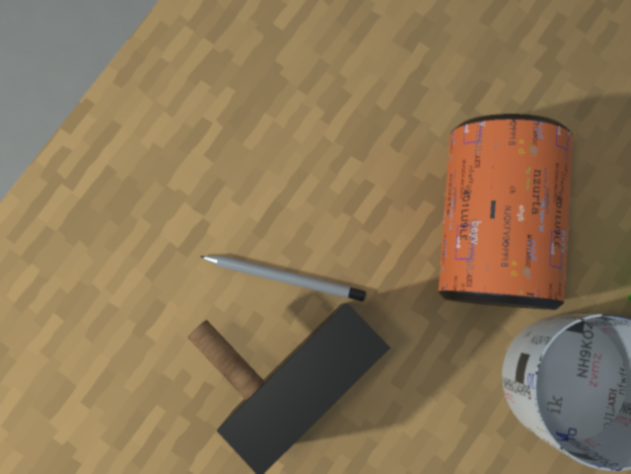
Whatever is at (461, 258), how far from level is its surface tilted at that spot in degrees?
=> 54
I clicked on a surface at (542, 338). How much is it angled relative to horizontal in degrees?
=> 90
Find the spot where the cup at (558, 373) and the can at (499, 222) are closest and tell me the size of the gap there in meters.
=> 0.007
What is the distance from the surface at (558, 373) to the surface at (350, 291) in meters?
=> 0.148
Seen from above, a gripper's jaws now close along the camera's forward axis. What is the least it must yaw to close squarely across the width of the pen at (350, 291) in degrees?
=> 14
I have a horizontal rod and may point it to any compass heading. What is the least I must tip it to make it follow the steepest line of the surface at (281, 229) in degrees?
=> 0
